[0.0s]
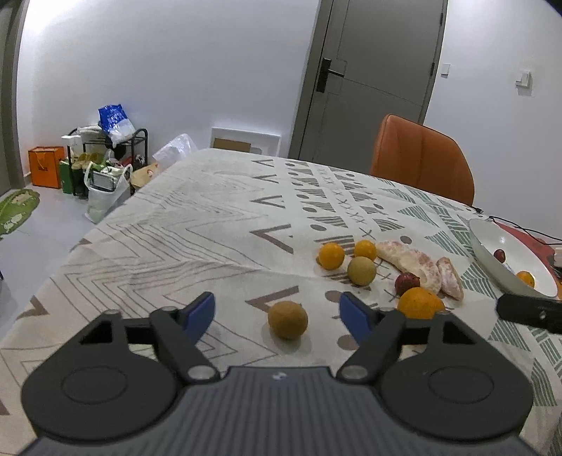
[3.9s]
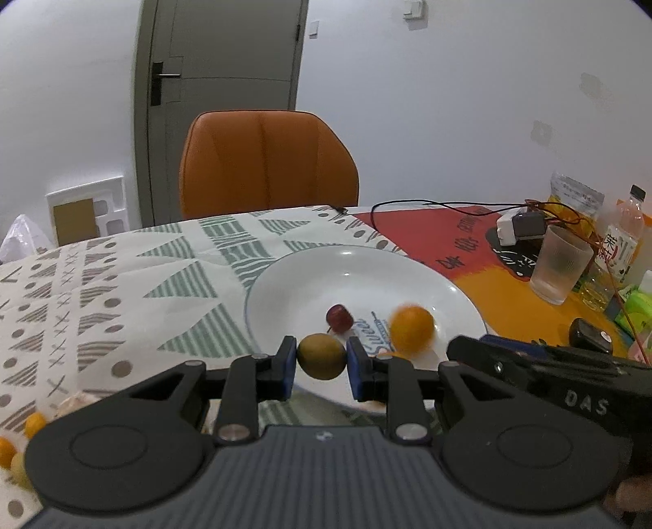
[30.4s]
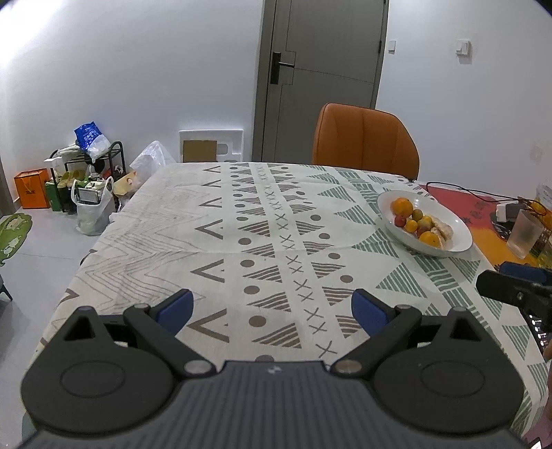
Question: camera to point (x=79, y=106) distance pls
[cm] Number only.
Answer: 136.6

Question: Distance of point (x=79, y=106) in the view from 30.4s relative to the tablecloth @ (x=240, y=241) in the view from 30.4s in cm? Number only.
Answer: 200.3

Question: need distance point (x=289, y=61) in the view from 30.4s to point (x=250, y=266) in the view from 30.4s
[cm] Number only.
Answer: 164.7

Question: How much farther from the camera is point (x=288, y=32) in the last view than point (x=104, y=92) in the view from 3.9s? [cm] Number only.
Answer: 36.9

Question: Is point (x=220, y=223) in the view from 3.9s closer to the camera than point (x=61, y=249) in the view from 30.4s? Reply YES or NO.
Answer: YES

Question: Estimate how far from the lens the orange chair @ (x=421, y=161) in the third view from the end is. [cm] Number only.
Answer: 79.0

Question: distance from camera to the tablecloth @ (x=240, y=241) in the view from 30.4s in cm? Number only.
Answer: 37.3

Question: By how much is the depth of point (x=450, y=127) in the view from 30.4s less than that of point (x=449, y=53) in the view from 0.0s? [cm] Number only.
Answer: 15.0

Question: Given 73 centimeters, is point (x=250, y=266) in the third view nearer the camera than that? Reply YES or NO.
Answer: YES

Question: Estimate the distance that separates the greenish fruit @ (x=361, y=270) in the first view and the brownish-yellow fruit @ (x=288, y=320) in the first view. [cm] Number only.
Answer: 9.5

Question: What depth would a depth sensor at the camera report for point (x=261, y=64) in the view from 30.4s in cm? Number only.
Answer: 146.1

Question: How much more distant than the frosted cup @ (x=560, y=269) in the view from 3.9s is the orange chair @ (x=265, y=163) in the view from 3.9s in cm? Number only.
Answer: 38.3

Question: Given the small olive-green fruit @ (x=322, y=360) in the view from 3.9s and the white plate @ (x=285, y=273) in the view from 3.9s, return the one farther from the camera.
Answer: white plate

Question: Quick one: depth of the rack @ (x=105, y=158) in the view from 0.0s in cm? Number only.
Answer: 146.3

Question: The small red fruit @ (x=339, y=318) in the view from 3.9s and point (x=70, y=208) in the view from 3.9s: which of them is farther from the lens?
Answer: point (x=70, y=208) in the view from 3.9s

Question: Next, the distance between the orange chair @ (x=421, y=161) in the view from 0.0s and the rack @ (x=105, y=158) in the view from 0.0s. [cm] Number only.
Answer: 184.4

